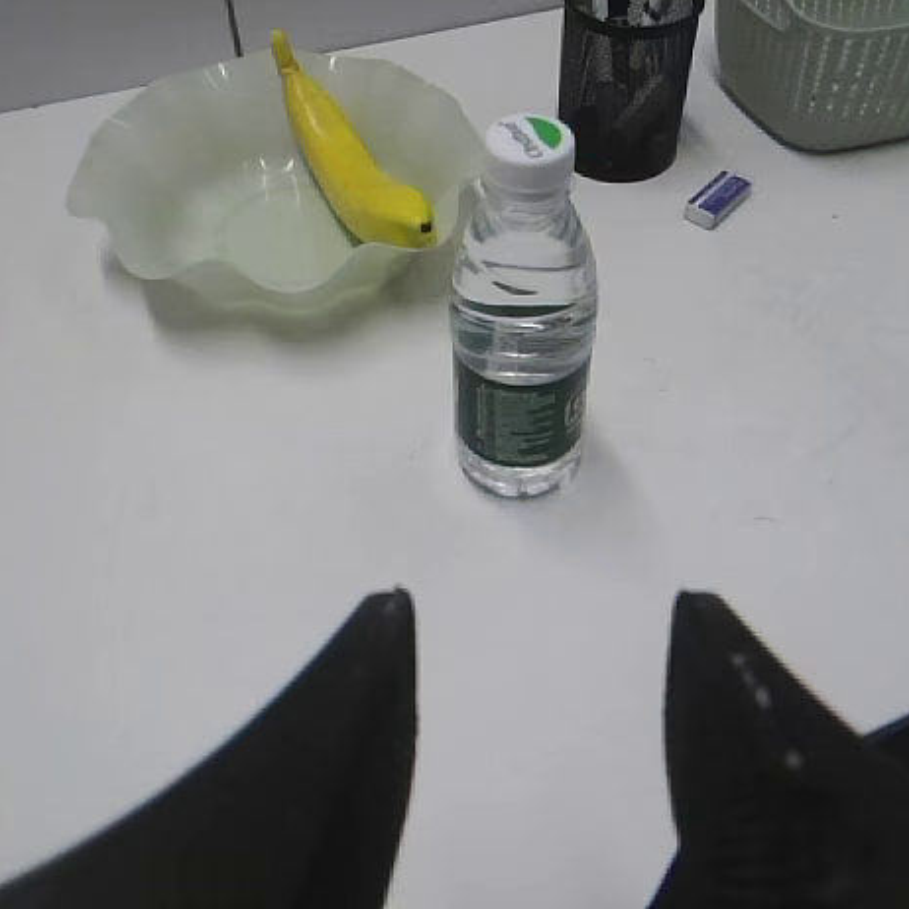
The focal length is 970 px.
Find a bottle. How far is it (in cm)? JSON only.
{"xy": [524, 329], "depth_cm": 35.6}
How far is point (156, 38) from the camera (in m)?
0.642
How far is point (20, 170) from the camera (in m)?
0.592
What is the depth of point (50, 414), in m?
0.462
